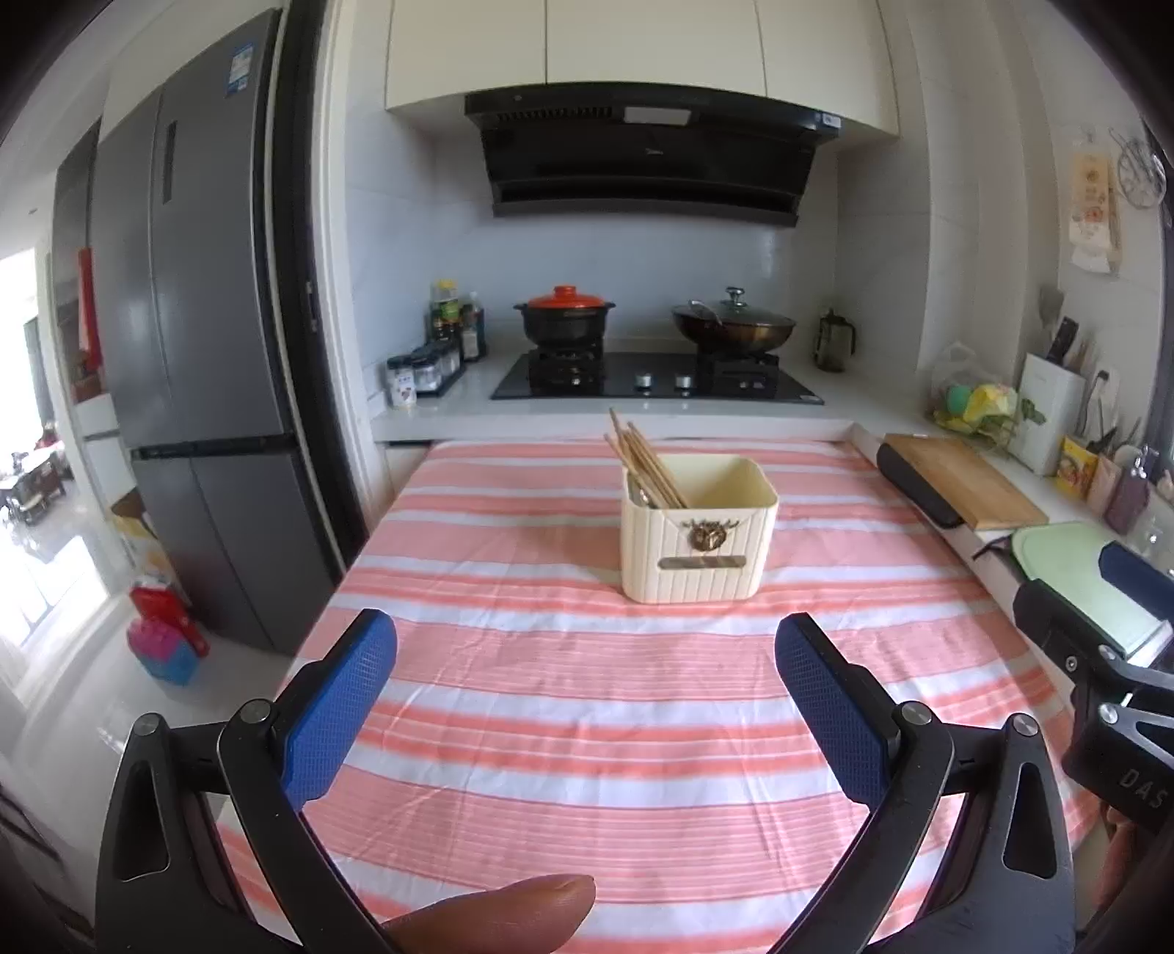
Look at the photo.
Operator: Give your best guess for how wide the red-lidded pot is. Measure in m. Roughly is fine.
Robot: 0.20m
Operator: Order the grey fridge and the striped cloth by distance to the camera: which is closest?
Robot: the striped cloth
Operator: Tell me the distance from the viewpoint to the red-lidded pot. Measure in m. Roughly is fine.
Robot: 1.00m
